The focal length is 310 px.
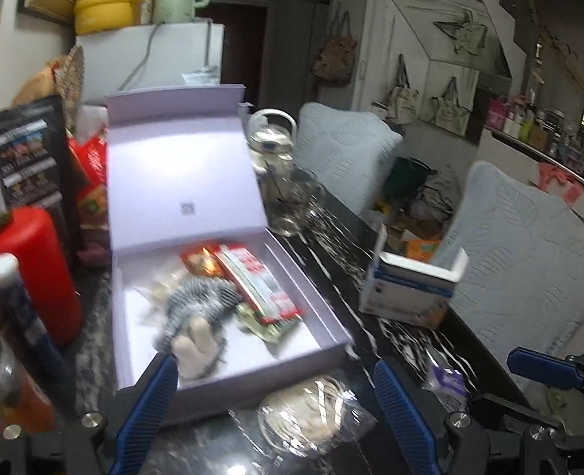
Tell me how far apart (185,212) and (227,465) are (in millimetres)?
319

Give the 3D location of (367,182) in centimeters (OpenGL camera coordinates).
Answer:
(17.6, 13.0, -68.3)

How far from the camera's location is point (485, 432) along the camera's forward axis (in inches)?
2.32

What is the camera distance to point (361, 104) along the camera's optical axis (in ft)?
6.298

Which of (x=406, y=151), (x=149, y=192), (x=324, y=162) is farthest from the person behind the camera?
(x=406, y=151)

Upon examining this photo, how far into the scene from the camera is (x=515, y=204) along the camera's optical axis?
558mm

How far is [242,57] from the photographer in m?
3.335

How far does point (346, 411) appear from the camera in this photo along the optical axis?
0.269 meters

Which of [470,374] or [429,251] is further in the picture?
[429,251]

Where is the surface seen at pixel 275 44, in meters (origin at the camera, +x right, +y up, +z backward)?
(-0.153, 2.377, -3.188)

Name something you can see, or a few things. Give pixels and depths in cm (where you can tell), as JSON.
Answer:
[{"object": "glass teapot", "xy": [274, 149]}, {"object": "blue-white carton", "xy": [408, 292], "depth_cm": 37.0}, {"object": "red canister", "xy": [36, 267], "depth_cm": 22.2}, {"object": "clear bag", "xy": [303, 410]}, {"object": "open lilac box", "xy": [254, 386], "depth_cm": 25.2}, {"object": "striped soft toy", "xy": [200, 307], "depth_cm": 28.2}]

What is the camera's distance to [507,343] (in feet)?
1.630

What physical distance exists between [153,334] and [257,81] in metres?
3.911

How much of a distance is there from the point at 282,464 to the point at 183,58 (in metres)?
1.098

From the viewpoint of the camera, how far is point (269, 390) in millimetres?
267

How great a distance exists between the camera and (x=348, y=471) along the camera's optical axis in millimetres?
211

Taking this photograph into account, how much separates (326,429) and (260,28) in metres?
4.101

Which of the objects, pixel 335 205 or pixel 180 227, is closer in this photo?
pixel 180 227
